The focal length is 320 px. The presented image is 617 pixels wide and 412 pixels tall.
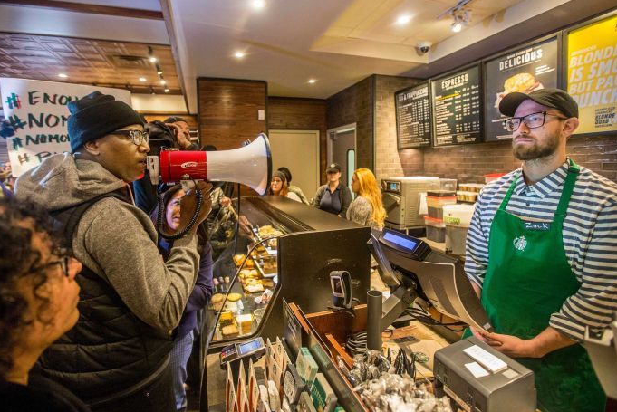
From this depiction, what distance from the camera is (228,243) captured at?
2.37 metres

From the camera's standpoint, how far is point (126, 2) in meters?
2.68

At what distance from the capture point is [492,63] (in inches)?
129

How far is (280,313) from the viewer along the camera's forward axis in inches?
59.5

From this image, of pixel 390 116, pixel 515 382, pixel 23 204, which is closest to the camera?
pixel 23 204

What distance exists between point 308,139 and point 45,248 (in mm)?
6004

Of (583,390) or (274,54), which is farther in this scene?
(274,54)

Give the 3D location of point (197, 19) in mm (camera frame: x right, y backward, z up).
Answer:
(-1004, -2902, 1697)

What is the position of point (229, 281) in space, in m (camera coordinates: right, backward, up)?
(-0.65, -2.63, -0.62)

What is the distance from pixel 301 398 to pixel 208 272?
1.01 metres

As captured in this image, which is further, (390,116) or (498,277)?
(390,116)

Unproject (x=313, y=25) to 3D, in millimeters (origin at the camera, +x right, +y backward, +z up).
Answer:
(53, -3103, 1750)

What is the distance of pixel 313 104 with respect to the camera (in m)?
6.24

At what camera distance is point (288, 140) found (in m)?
6.21

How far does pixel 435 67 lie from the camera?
4289 mm

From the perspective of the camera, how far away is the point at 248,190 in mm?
5092

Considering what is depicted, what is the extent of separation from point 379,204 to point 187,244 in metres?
2.60

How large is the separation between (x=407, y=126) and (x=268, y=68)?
208 centimetres

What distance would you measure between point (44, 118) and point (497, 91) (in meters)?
3.94

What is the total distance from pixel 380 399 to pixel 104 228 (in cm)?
83

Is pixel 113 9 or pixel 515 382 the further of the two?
pixel 113 9

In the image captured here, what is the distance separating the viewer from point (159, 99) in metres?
6.96

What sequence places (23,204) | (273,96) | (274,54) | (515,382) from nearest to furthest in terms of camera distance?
(23,204) < (515,382) < (274,54) < (273,96)
